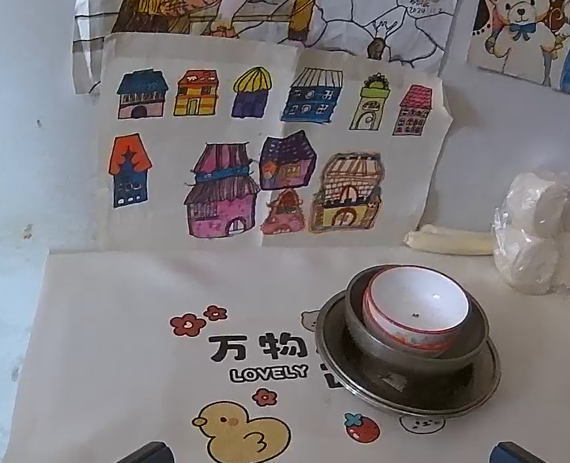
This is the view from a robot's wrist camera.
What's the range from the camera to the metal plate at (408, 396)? about 352 mm
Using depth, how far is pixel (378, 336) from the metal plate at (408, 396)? about 52 mm
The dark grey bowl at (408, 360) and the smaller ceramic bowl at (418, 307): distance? about 61 mm
